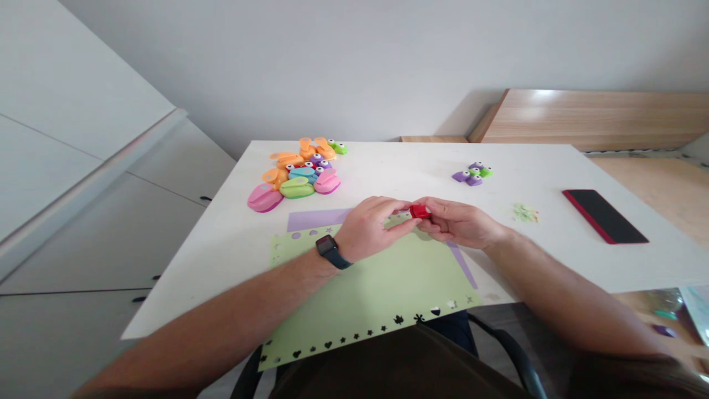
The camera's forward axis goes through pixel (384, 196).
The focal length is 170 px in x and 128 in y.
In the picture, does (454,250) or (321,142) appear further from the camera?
(321,142)

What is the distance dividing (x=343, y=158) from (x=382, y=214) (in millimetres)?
294

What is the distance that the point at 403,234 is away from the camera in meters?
0.249

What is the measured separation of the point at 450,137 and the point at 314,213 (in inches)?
40.20

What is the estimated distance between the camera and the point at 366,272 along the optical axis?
269mm

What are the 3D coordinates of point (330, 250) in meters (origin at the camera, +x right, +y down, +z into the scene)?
(-0.069, 0.092, 0.222)

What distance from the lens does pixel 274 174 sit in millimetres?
343

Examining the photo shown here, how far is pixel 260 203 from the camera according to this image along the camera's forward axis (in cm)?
32.3

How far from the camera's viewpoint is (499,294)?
10.62 inches

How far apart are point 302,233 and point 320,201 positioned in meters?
0.089

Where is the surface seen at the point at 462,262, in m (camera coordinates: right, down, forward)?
(0.134, 0.149, 0.296)

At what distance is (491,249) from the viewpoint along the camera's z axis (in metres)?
0.254

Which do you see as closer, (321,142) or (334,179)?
(334,179)

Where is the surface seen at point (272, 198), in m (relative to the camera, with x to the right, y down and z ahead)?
(-0.218, 0.003, 0.333)

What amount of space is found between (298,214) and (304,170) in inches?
4.59

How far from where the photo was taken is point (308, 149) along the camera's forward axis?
41.0cm

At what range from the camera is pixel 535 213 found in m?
0.375

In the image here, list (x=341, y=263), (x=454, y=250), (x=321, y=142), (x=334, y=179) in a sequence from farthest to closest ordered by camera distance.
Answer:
(x=321, y=142) → (x=334, y=179) → (x=454, y=250) → (x=341, y=263)

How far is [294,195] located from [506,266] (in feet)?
1.300

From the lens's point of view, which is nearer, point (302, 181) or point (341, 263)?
point (341, 263)

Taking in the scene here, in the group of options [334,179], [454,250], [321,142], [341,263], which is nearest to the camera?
[341,263]

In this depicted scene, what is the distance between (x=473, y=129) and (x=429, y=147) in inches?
26.52

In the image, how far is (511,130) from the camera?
0.965 metres
